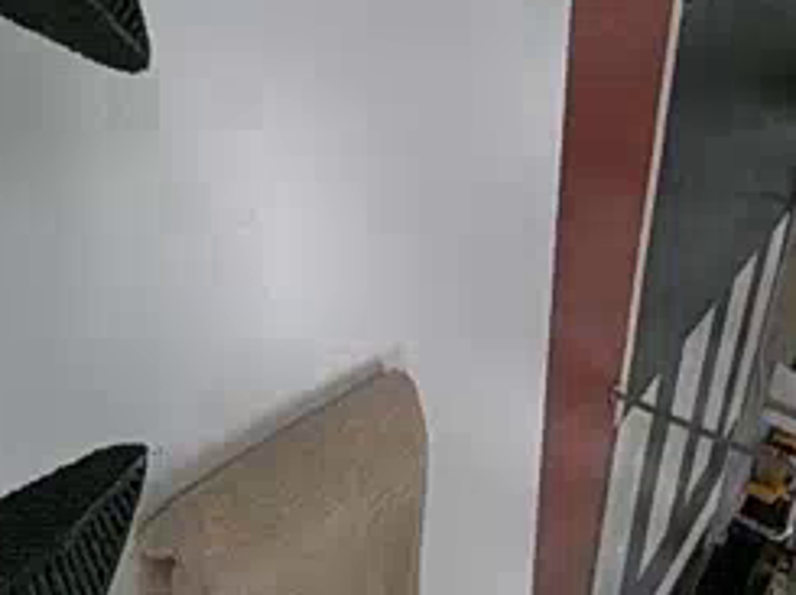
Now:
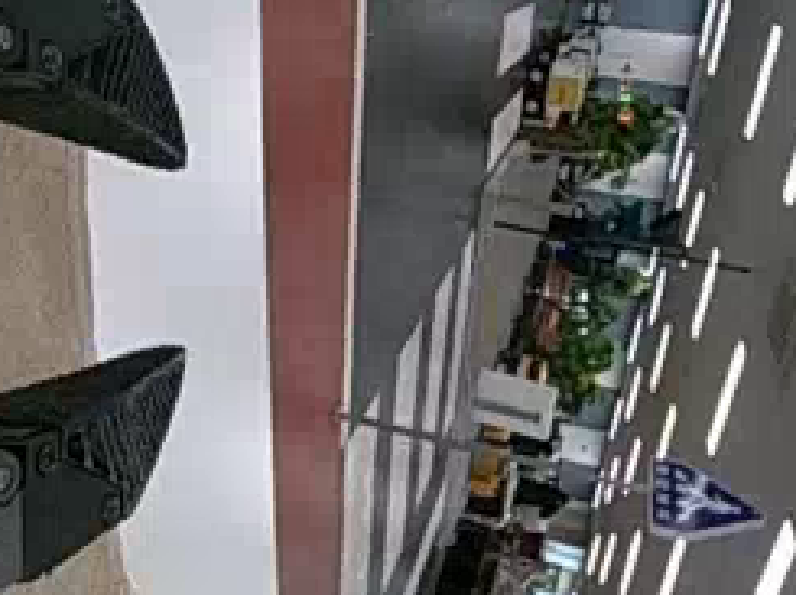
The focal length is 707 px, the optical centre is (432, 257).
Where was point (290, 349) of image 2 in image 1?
[572, 323]
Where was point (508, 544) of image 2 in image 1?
[787, 560]
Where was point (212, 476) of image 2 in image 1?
[484, 471]
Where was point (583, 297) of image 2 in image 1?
out of view
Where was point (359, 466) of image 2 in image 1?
[629, 448]
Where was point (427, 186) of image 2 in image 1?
[737, 165]
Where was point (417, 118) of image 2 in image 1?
[733, 91]
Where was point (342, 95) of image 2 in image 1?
[652, 70]
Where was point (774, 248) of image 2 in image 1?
out of view
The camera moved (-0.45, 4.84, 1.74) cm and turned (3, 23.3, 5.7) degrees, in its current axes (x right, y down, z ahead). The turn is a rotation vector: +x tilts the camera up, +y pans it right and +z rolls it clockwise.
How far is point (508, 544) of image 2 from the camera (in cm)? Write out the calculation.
Same point in image 1: (787, 560)
Lens distortion: small
Corrected for the turn = (787, 560) rotated by (-3, -23.3, -5.7) degrees = (504, 548)
Parallax in x = 504 − 508 = -4 px, too small to triangulate
Depth ≈ 1003.6 cm
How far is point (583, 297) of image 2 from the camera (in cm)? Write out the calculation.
Same point in image 1: out of view, so can't triangulate
Depth ≈ 1393.3 cm
